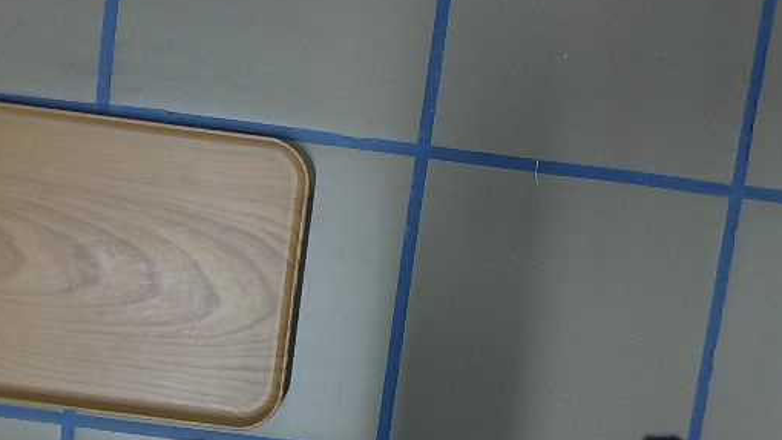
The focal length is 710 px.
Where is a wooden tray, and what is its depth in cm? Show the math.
Pixel: (85, 259)
Endpoints: (71, 408), (109, 119)
Span in pixels = sqrt((109 - 71)^2 + (408 - 119)^2) = 291 px
Actual span: about 22.4 cm
Depth = focal length * actual span / span in pixels = 710 * 22.4 / 291 = 54.7 cm
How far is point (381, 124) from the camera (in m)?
0.535
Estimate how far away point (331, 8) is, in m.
0.529
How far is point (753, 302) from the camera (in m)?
0.547
